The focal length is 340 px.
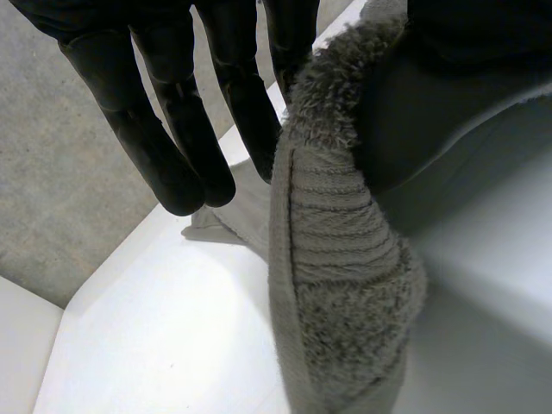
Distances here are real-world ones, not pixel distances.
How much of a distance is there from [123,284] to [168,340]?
23.4 centimetres

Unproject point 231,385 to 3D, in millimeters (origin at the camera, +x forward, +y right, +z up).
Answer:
(214, -29, -111)

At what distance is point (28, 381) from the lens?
0.445 meters

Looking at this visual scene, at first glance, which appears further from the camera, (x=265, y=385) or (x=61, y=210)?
(x=61, y=210)

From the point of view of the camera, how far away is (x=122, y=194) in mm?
639

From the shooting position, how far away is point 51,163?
0.579 meters

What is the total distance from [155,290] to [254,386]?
0.255m

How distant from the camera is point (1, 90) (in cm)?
52.7

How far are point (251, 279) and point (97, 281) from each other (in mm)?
426

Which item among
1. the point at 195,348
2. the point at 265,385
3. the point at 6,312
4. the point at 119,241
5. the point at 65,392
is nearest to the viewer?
the point at 265,385

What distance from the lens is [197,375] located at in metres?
0.244

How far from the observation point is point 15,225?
22.97 inches

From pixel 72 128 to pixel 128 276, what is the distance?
280 millimetres

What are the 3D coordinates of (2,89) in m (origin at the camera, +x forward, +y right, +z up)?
(0.527, -0.431, 0.189)

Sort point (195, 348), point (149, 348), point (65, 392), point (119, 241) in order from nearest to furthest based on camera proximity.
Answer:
point (195, 348), point (149, 348), point (65, 392), point (119, 241)

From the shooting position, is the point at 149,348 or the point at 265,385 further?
the point at 149,348

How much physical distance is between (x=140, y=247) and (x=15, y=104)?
300 millimetres

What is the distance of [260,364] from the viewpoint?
212 mm

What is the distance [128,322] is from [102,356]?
45 mm

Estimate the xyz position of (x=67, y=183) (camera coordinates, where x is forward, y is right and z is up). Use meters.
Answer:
(0.598, -0.372, 0.047)

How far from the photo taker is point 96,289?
22.63 inches

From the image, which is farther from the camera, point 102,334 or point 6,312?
point 6,312

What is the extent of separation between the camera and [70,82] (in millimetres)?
559
